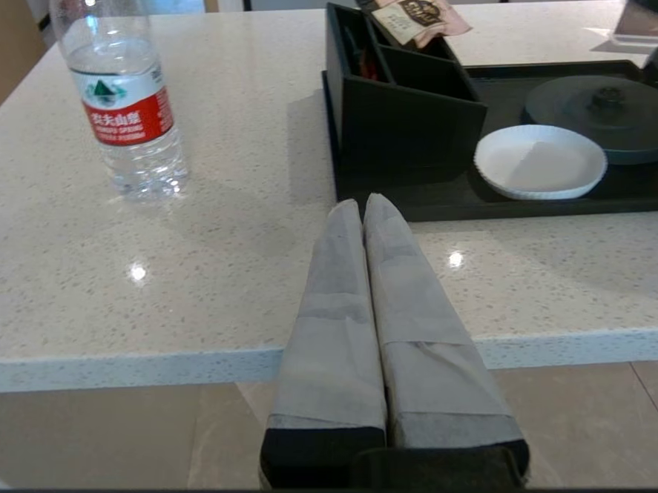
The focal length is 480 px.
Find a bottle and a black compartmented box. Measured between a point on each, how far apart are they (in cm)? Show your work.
Bottle: at (97, 13), depth ≈ 27.4 cm
Black compartmented box: at (410, 117), depth ≈ 37.3 cm
Difference in the image plane ≈ 20.0 cm
Depth difference = 37.3 - 27.4 = 9.9 cm
Distance = √(difference in the image plane² + depth difference²) = √(20.0² + 9.9²) = 22.3 cm
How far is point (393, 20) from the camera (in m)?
0.47
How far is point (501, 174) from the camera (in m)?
0.41
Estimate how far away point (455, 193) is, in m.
0.39
